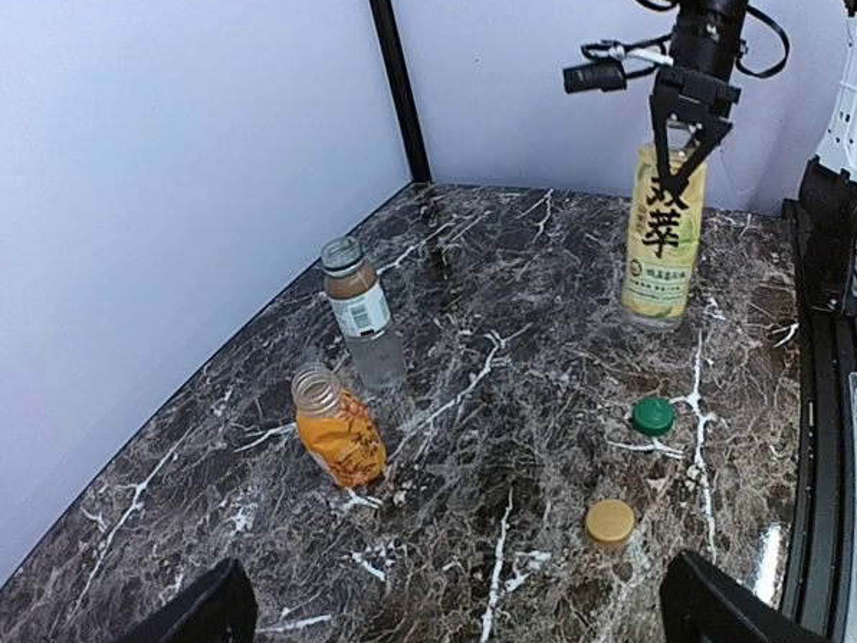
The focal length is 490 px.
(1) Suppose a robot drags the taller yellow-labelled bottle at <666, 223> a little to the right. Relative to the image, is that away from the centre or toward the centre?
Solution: away from the centre
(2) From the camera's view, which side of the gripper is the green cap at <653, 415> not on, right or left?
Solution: left
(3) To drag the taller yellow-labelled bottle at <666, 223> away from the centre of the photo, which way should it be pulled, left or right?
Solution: right
